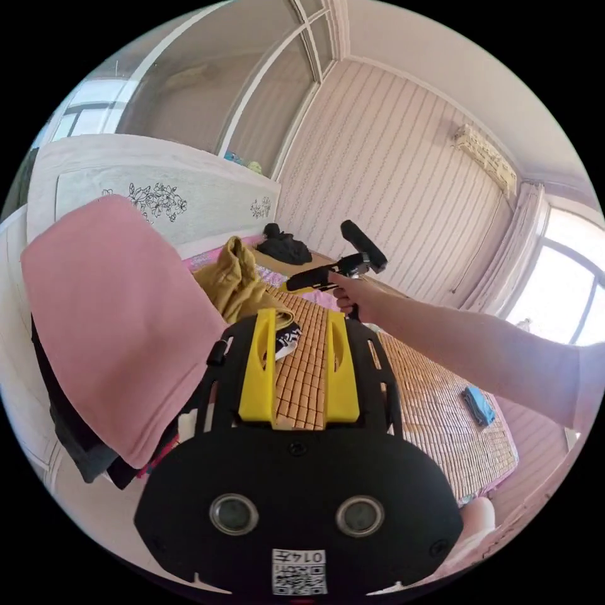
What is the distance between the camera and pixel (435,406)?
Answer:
53.8 centimeters
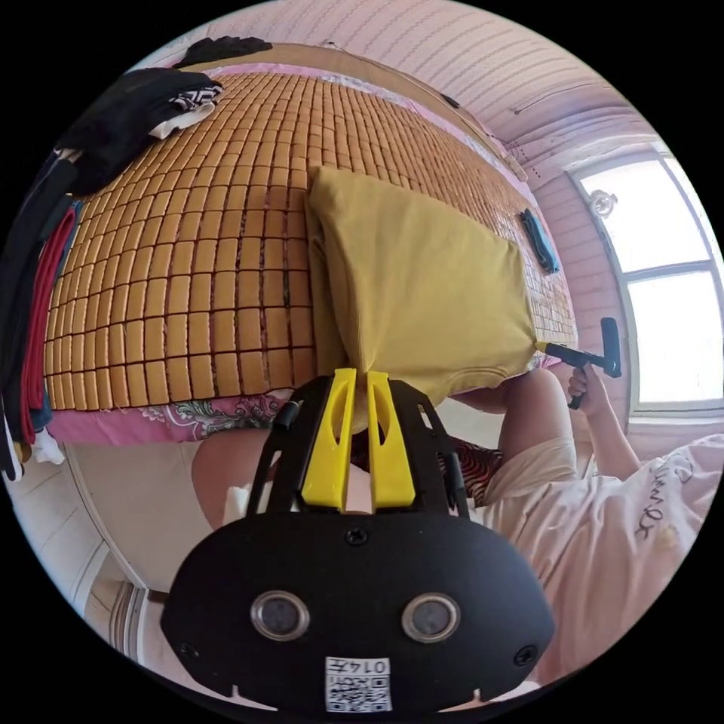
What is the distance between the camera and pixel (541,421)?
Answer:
36.5 centimeters
